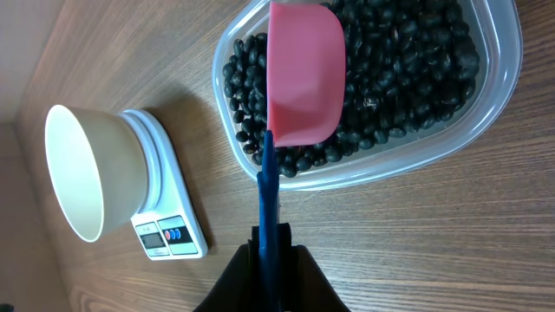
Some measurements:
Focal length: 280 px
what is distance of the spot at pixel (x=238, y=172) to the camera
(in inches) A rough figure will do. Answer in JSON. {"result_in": 12}
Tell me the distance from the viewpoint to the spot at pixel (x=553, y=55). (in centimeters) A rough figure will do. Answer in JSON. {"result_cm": 15}
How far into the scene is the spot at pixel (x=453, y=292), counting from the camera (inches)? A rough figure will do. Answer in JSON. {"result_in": 8}
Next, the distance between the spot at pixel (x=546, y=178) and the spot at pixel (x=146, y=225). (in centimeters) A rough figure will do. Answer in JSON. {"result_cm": 44}
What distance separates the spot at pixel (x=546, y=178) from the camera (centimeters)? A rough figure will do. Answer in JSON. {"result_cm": 16}
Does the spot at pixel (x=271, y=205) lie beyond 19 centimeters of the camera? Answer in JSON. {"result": false}
